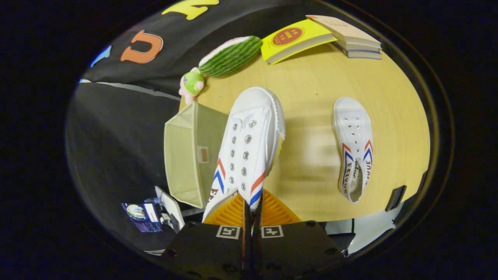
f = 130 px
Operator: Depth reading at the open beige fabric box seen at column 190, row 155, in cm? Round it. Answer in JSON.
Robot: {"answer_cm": 43}
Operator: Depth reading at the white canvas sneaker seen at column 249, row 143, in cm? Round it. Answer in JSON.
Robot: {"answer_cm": 11}
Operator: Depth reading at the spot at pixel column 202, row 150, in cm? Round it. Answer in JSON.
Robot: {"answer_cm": 26}
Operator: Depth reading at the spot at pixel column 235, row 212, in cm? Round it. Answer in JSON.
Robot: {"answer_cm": 9}
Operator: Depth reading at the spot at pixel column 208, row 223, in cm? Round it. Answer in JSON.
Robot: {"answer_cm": 7}
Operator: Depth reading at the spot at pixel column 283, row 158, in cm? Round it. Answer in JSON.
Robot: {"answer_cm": 30}
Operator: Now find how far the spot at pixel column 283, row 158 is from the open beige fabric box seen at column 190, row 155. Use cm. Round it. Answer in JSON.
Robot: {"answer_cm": 34}
